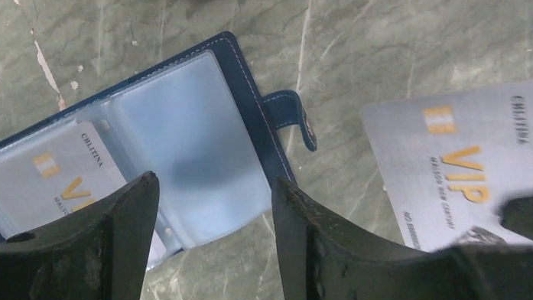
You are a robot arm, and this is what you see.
[request] Does reaching the pale VIP credit card seen at (459, 142) mean moving the hand left or right?
[reply] Right
[request] Is the gripper pointing at the card holder seen at (184, 123) tightly enough, meaning within 3 cm? True or false?
[reply] True
